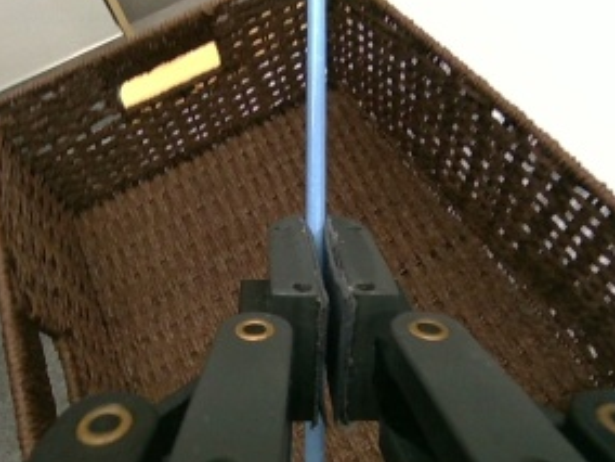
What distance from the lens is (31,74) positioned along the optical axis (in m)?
1.29

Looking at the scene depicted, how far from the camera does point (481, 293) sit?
0.30 meters

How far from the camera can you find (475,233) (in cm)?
32.3

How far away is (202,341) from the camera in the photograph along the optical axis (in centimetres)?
31.0

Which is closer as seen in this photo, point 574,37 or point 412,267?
point 412,267

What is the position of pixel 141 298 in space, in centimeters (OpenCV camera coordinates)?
(-12.0, 4.8, 33.0)

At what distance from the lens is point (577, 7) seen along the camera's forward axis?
0.44 meters

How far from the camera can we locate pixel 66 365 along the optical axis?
0.24m

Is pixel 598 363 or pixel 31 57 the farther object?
pixel 31 57

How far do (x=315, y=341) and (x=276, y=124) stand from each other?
1.091ft

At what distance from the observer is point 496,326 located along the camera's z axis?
0.964 ft

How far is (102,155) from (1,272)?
15.3cm

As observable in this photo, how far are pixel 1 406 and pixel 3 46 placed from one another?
921 mm

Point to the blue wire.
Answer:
(317, 107)

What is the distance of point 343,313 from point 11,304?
0.20 metres

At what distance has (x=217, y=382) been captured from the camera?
0.198 ft

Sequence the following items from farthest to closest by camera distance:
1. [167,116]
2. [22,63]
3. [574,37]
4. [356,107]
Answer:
[22,63], [574,37], [356,107], [167,116]

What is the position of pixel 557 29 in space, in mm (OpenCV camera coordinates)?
(217, -176, 427)
